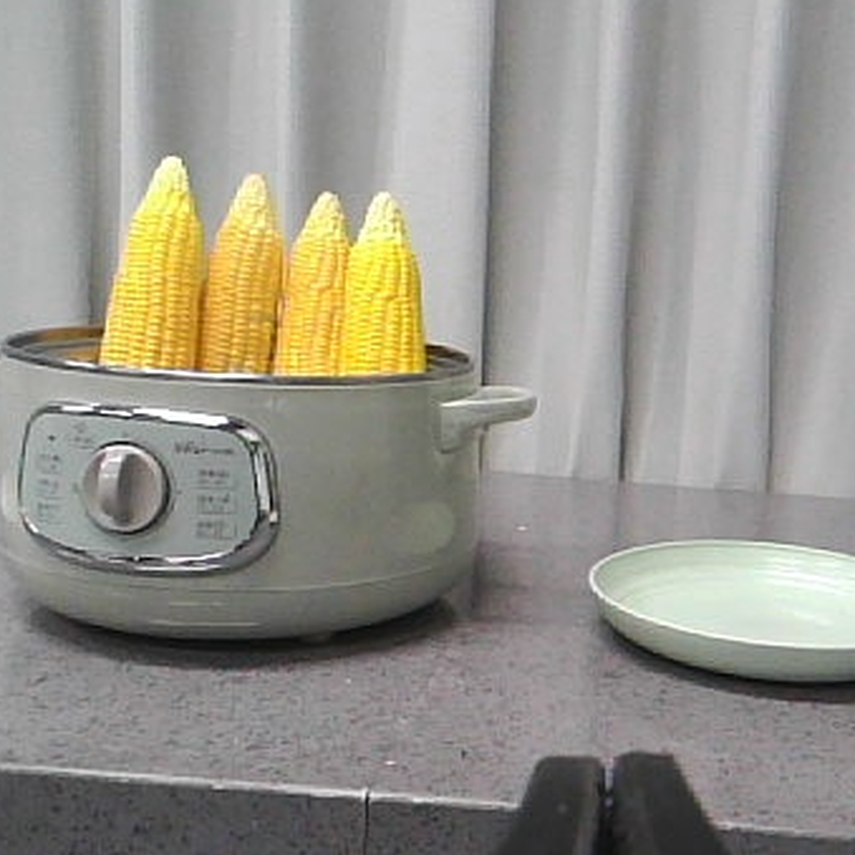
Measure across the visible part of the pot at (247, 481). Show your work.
Real size ~ 12.2 cm
Endpoints: (240, 637), (253, 375)
Size in the image = sqrt((253 - 240)**2 + (637 - 375)**2) = 262 px
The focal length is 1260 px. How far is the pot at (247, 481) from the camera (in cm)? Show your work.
Depth = focal length * real size / size in the image = 1260 * 12.2 / 262 = 58.7 cm
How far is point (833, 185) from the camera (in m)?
1.054
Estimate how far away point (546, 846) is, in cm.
9.8
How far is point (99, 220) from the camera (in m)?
1.091
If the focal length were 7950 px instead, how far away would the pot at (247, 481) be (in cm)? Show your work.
Depth = focal length * real size / size in the image = 7950 * 12.2 / 262 = 370.2 cm
